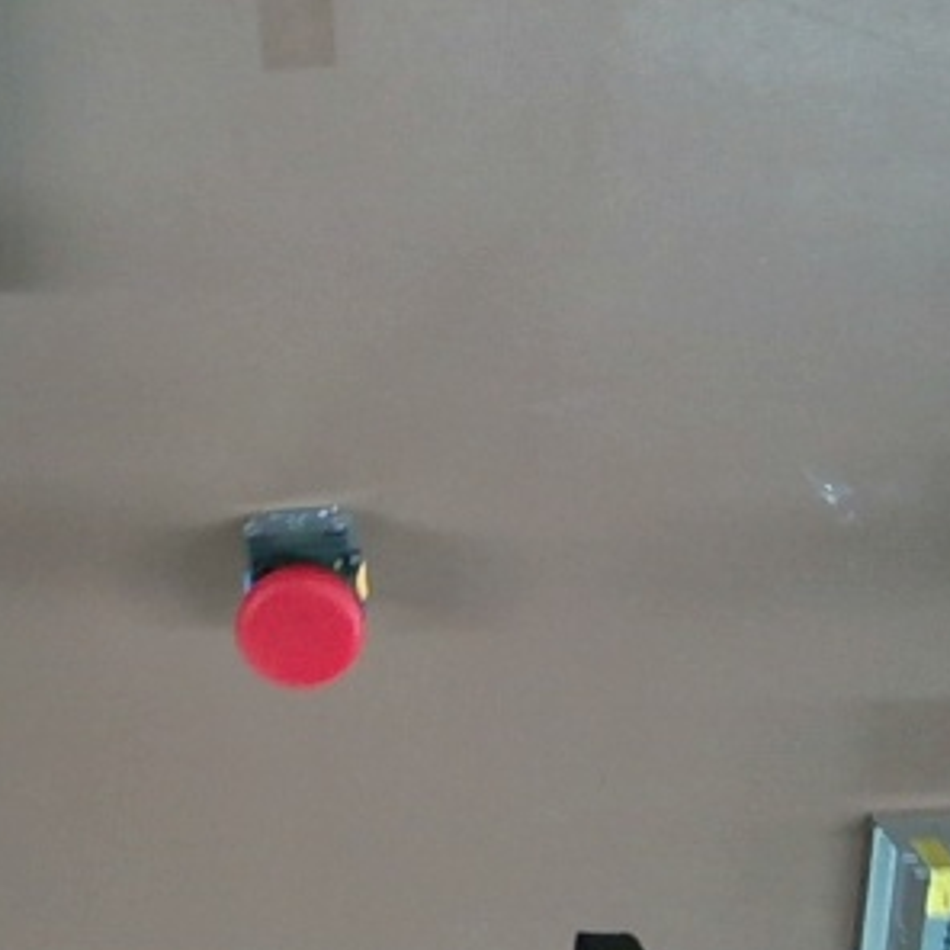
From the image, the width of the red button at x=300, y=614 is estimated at 0.038 meters.
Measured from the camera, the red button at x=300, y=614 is 0.378 meters away.
